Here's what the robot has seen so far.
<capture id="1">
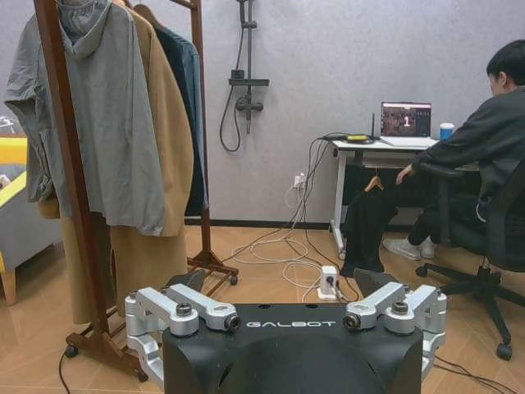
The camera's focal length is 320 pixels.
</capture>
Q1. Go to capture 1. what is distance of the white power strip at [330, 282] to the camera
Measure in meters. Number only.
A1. 1.64

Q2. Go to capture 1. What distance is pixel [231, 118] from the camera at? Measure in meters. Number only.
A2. 2.31

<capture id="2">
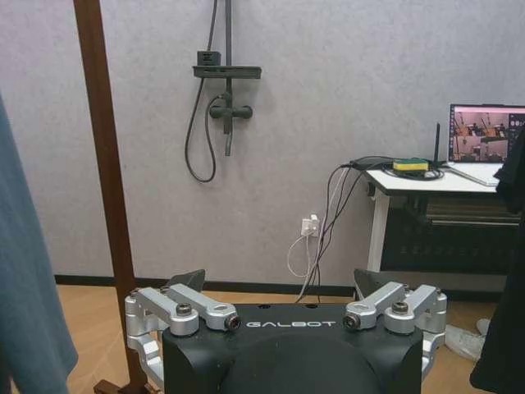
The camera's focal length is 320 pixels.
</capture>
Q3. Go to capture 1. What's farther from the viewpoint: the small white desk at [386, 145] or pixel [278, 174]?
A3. pixel [278, 174]

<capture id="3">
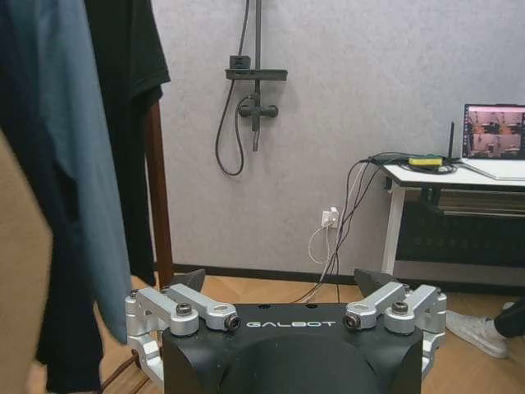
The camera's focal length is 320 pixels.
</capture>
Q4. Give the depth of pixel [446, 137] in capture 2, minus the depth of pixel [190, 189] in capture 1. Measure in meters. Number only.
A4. 0.29

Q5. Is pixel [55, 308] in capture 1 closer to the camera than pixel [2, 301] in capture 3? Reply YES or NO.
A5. NO

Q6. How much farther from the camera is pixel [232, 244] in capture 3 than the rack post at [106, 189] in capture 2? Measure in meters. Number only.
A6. 1.04

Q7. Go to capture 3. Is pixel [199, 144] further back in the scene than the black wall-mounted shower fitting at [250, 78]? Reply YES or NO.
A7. YES

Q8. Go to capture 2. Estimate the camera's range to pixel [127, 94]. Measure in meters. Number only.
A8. 1.43

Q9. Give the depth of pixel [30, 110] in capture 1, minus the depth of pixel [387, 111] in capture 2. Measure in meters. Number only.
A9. -0.43

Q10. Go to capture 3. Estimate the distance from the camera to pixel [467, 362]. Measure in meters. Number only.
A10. 1.26

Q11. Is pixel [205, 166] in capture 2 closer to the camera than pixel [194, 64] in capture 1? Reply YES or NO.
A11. NO

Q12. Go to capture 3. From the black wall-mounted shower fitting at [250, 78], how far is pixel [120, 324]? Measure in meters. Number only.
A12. 1.19

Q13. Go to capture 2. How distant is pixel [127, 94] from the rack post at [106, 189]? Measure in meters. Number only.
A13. 0.85

